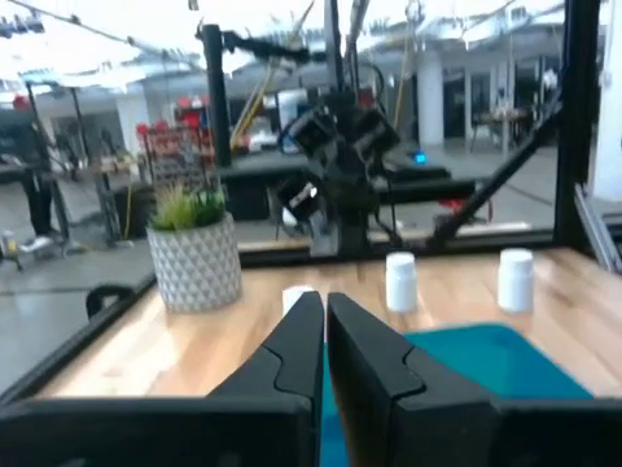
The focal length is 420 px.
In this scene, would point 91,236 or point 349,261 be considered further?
point 91,236

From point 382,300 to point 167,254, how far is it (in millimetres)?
281

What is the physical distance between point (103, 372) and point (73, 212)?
3.683 meters

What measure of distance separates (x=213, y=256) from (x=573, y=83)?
0.570 m

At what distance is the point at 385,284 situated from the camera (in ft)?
1.850

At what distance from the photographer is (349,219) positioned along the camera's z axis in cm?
65.2

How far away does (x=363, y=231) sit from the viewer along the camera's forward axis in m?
0.661

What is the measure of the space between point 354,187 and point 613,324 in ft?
1.098

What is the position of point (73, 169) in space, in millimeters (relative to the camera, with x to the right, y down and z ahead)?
(-2063, -556, 3509)

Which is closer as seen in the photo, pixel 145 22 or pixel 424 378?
pixel 424 378

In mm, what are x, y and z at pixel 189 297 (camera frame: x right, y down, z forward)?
(-159, 84, 540)

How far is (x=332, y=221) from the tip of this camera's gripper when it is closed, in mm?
549

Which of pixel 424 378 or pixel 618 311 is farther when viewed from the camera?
pixel 618 311

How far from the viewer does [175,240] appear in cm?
53.3

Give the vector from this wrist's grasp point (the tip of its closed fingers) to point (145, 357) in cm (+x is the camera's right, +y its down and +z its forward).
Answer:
(-18.3, 11.4, 33.3)

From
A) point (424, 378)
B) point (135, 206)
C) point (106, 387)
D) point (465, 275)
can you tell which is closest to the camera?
point (424, 378)

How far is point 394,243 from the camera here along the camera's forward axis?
0.675 m

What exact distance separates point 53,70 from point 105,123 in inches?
24.77

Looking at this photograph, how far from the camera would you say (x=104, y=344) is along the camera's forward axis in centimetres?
47.4

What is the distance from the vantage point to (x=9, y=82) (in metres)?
3.605

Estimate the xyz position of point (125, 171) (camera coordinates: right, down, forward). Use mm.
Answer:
(-1593, -526, 3500)

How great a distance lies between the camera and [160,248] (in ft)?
1.782

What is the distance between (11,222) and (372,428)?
4.261 m

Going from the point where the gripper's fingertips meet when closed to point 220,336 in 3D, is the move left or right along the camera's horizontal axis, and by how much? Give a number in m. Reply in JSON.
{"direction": "left", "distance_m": 0.107}

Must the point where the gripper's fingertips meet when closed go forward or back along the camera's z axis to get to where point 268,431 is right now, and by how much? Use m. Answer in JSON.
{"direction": "back", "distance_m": 0.075}

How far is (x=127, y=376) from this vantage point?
1.349 ft

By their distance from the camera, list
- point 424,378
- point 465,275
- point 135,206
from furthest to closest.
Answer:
point 135,206
point 465,275
point 424,378
